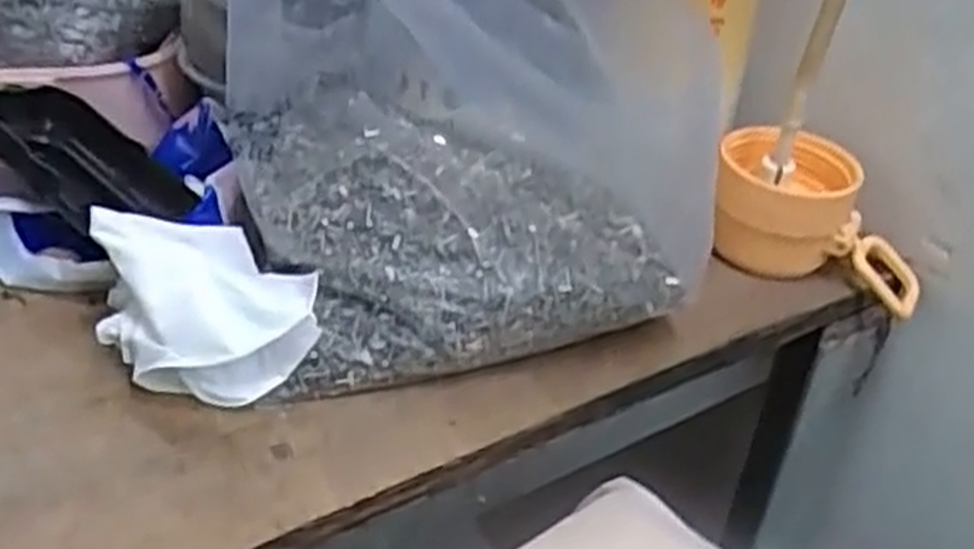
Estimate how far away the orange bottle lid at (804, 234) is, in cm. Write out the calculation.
Edges: (714, 219), (920, 284)
True span ≈ 9.9 cm
Span in pixels = √((920 − 714)² + (284 − 219)²) = 216 px
Focal length ≈ 1040 px
Depth = focal length × true span / span in pixels = 1040 × 9.9 / 216 = 47.7 cm
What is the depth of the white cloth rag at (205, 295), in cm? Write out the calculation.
Edges: (95, 331), (322, 331)
True span ≈ 8.6 cm
Span in pixels = 322 − 95 = 227 px
Depth = focal length × true span / span in pixels = 1040 × 8.6 / 227 = 39.4 cm
